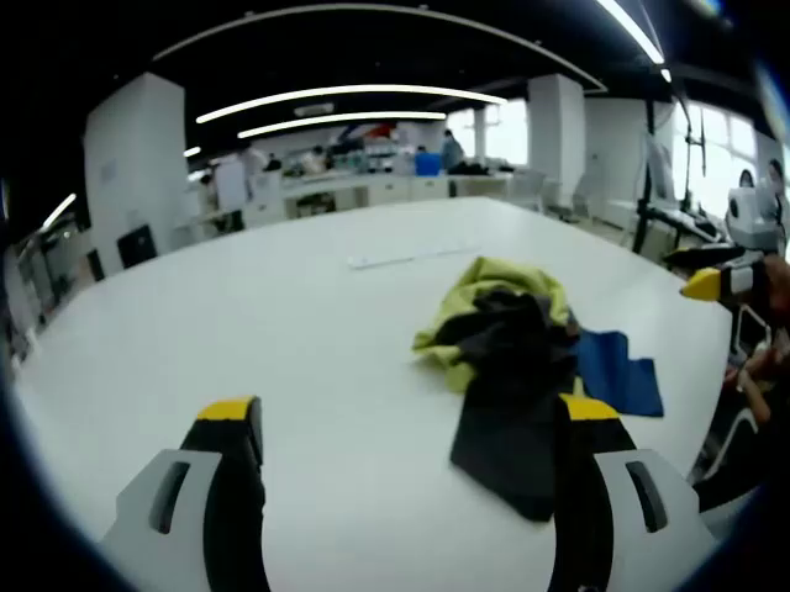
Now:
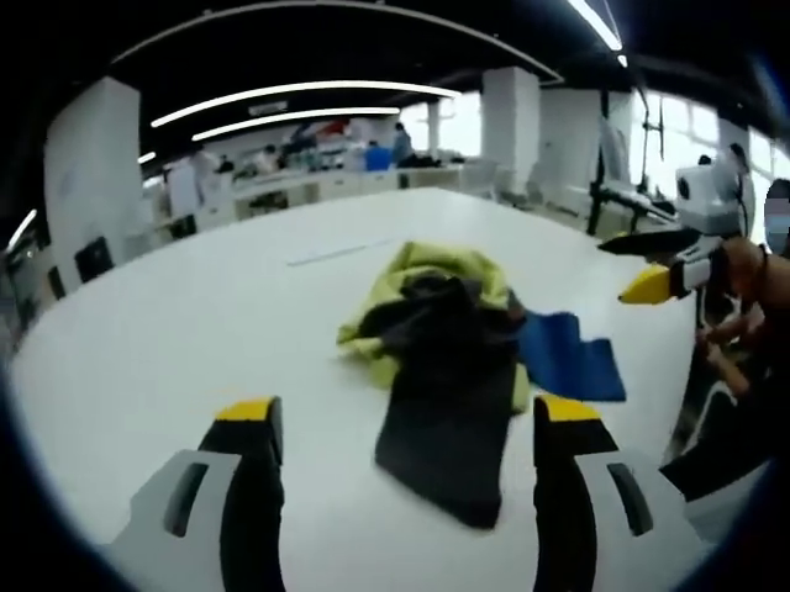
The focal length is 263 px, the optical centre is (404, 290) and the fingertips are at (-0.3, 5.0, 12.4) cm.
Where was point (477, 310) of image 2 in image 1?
[548, 327]
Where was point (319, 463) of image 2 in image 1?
[394, 461]
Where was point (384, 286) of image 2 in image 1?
[457, 298]
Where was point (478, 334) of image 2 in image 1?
[546, 349]
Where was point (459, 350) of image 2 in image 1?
[528, 362]
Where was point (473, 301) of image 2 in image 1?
[545, 318]
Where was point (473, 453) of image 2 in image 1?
[536, 455]
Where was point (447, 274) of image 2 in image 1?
[516, 289]
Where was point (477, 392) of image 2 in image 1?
[540, 402]
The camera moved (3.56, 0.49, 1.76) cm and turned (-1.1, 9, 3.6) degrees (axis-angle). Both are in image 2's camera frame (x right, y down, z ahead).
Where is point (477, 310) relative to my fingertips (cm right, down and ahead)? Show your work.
Match in image 1: (548, 327)
Lens distortion: too large to triangulate
Depth ≈ 21.8 cm
Right of the camera ≈ 6.2 cm
Down from the camera ≈ 1.7 cm
From the fingertips = (right, down, depth) − fingertips = (6.2, 1.7, 21.8) − (-0.3, 5.0, 12.4) = (6.5, -3.3, 9.4) cm
Between the fingers? no
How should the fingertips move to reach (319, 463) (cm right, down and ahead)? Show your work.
Match in image 1: (394, 461)
Lens distortion: too large to triangulate
Depth ≈ 15.0 cm
Right of the camera ≈ -6.1 cm
Down from the camera ≈ 12.3 cm
From the fingertips = (right, down, depth) − fingertips = (-6.1, 12.3, 15.0) − (-0.3, 5.0, 12.4) = (-5.8, 7.3, 2.6) cm
Between the fingers? no
